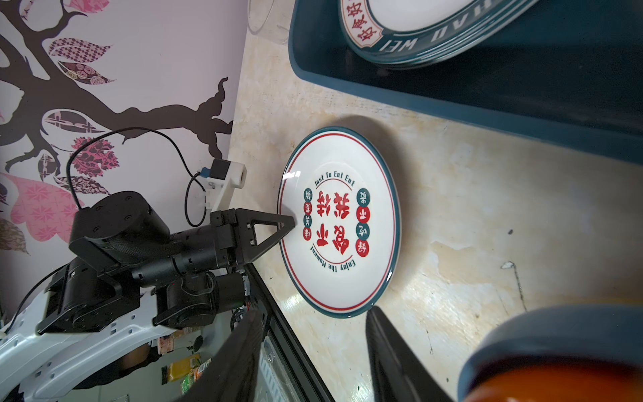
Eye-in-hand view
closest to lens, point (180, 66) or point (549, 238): Point (549, 238)
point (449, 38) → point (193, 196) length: 675 millimetres
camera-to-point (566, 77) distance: 129 millimetres
